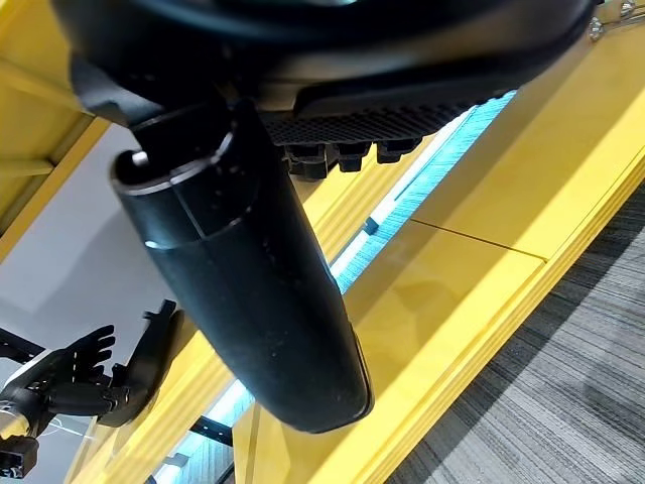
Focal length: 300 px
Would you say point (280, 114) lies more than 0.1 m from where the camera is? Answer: no
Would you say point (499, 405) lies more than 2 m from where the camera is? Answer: no
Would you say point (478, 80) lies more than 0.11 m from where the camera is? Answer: no
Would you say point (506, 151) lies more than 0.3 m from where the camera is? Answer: yes
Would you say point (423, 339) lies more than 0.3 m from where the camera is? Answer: yes
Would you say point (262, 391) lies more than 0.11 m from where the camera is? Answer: no
